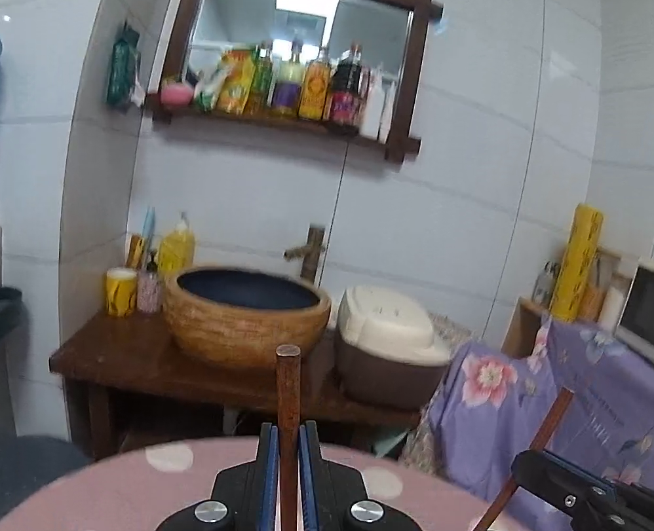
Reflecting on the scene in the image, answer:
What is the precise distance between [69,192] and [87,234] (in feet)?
0.483

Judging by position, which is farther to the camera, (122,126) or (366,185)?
(366,185)

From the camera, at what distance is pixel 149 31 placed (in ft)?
2.895

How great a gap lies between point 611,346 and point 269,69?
1.132 meters

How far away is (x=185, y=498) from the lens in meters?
0.418

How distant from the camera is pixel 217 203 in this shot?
1095 mm

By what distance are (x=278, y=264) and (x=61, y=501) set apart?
87.7 centimetres

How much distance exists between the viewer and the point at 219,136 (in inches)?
41.69

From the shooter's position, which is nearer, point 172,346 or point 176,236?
point 172,346

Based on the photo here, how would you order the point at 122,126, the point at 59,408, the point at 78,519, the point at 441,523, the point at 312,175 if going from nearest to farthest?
the point at 78,519
the point at 441,523
the point at 59,408
the point at 122,126
the point at 312,175

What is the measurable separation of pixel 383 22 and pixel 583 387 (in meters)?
1.160

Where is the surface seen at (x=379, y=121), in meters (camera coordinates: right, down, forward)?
(0.143, -0.390, 1.030)

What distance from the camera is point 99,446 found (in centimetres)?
72.9

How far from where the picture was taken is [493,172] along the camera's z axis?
117.7cm

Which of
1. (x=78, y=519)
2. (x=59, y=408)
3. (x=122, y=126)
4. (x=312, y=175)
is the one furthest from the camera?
(x=312, y=175)

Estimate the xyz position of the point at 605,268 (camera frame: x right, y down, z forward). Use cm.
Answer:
(85.8, -2.9, 102.7)

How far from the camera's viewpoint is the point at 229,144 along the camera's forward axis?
3.499 ft

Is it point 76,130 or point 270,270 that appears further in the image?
point 270,270

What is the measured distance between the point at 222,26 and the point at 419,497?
4.043 feet

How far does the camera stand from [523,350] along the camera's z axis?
3.956 feet

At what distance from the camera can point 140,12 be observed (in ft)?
2.575

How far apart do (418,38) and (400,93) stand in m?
0.196

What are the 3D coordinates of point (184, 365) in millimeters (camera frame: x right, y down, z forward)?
(-290, 200, 763)
